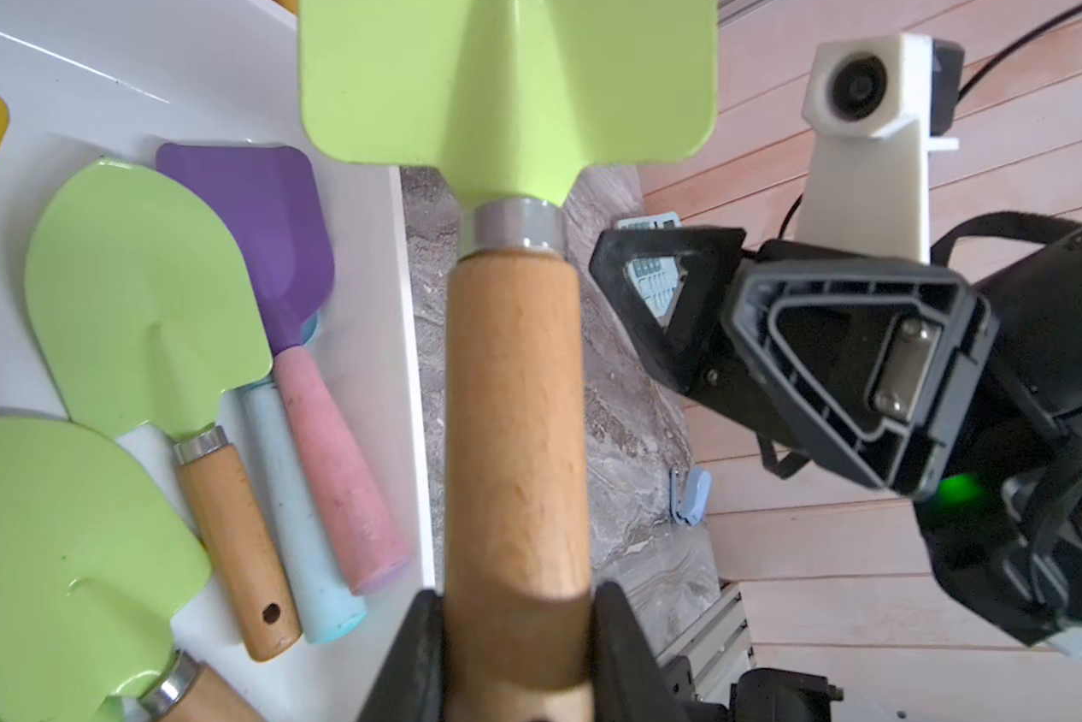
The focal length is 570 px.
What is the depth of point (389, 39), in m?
0.088
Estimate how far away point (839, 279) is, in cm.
16.9
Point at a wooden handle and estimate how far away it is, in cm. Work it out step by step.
Pixel: (519, 515)
Edges: (445, 519), (588, 520)
Span in the image = sqrt((588 - 445)^2 + (520 - 519)^2) = 143 px
Real span: about 1.9 cm
Depth = focal length * real span / span in the image = 570 * 1.9 / 143 = 7.6 cm
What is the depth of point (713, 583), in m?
0.668
